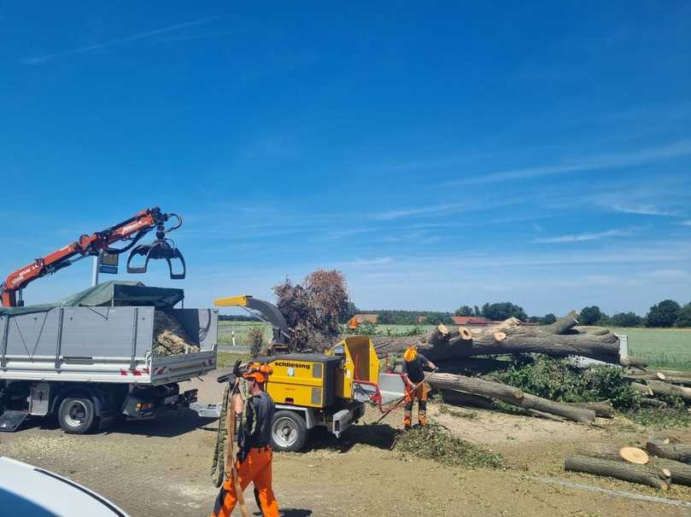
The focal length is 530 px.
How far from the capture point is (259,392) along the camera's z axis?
18.1 feet

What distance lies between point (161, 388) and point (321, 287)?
8439 millimetres

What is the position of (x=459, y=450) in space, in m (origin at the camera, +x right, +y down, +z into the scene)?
(1.83, 3.09, 8.53)

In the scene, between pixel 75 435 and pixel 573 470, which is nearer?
pixel 573 470

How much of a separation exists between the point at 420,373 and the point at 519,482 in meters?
3.28

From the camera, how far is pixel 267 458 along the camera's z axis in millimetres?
5277

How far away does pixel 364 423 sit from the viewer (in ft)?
37.2

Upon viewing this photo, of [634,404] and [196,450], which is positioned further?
[634,404]

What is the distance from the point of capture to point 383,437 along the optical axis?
10.2m

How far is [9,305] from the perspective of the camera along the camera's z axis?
43.3 ft

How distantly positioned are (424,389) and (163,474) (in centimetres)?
481

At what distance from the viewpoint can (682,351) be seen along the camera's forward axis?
28141 mm

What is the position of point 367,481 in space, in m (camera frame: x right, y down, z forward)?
(0.31, 3.15, 7.46)

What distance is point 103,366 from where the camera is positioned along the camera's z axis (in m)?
10.0

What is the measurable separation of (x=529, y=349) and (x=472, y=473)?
7107mm

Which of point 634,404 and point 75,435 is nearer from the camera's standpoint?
point 75,435

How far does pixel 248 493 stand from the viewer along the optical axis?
711 centimetres

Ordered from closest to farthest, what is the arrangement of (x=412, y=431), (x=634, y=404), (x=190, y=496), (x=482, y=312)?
(x=190, y=496)
(x=412, y=431)
(x=634, y=404)
(x=482, y=312)

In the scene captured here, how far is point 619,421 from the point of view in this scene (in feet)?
39.8

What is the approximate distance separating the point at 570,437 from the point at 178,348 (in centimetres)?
833

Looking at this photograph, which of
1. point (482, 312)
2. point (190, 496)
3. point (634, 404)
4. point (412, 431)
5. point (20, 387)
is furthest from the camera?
point (482, 312)

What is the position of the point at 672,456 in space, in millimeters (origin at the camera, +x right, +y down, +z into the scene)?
(4931, 2994, 7977)

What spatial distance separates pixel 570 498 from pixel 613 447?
198 cm
